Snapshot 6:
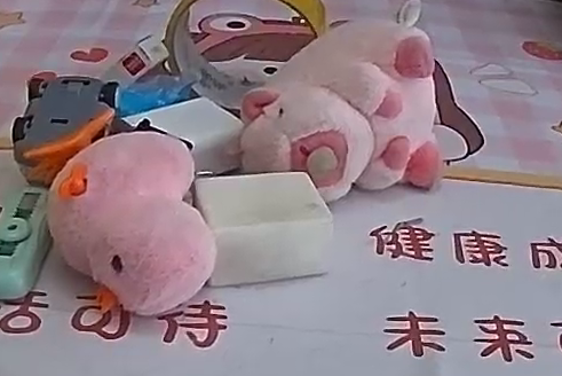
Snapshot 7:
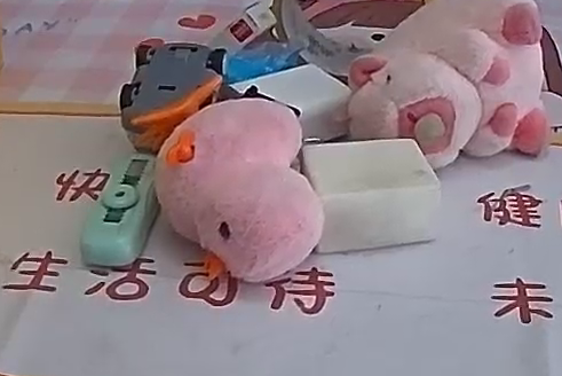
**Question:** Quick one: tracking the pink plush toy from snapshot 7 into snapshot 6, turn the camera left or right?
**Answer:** Left.

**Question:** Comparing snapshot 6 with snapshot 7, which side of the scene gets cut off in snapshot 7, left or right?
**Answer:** Right.

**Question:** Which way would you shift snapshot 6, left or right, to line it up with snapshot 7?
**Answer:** Right.

